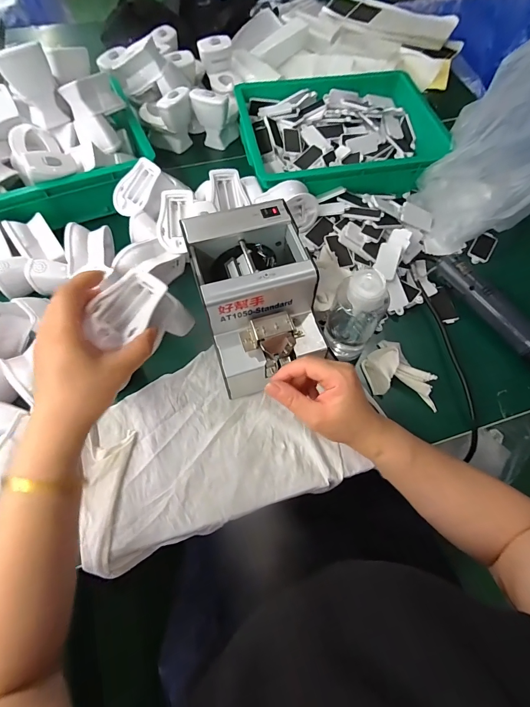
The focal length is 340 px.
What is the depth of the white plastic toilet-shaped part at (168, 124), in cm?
63.3
